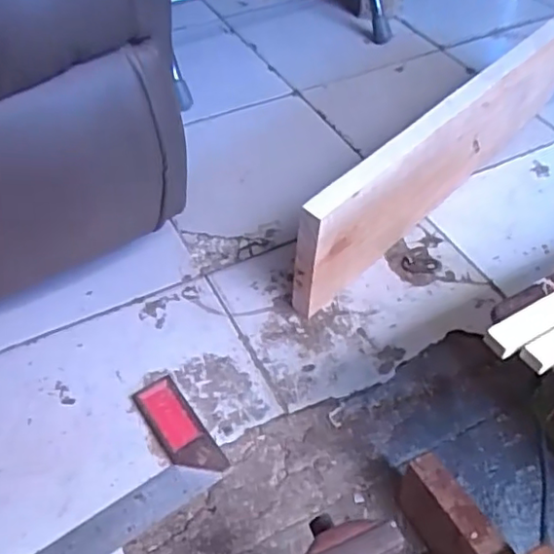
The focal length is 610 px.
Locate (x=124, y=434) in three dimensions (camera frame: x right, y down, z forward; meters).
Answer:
(-0.149, 0.153, 0.606)

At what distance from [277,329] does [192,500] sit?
0.20 meters

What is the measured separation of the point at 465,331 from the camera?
0.68 meters

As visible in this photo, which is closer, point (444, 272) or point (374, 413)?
point (374, 413)

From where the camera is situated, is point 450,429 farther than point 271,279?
No

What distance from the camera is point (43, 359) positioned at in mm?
655

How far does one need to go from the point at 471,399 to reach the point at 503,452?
0.196ft

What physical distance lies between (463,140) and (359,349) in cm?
30.0

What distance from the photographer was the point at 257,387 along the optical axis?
639 mm

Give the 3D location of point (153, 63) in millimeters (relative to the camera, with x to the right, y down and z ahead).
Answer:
(-112, -194, 547)

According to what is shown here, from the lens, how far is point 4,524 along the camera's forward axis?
0.55 meters

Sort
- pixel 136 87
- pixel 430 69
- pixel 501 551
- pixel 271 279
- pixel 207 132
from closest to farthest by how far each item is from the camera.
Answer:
pixel 501 551
pixel 136 87
pixel 271 279
pixel 207 132
pixel 430 69

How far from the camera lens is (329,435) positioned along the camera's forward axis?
616 millimetres

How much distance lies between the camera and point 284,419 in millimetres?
620

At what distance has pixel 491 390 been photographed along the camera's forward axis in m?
0.65

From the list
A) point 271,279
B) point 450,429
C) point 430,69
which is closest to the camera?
point 450,429

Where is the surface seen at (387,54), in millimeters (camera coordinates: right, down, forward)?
(202, -410, 1109)

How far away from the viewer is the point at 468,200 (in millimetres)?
832

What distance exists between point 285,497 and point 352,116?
2.428 feet

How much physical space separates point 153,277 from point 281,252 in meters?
0.16

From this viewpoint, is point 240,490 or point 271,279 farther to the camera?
point 271,279

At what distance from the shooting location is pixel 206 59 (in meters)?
1.06

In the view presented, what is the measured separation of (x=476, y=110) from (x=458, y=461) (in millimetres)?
407
